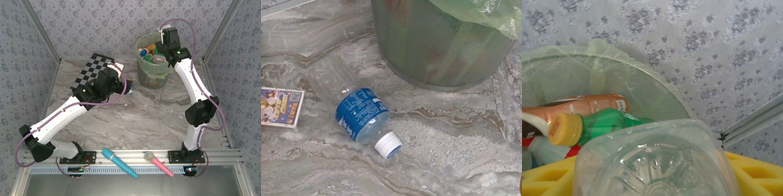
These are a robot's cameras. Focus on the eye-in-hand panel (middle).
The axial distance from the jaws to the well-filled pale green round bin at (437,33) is 25.5 centimeters.
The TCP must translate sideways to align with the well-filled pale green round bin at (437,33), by 7.8 centimeters to the right.
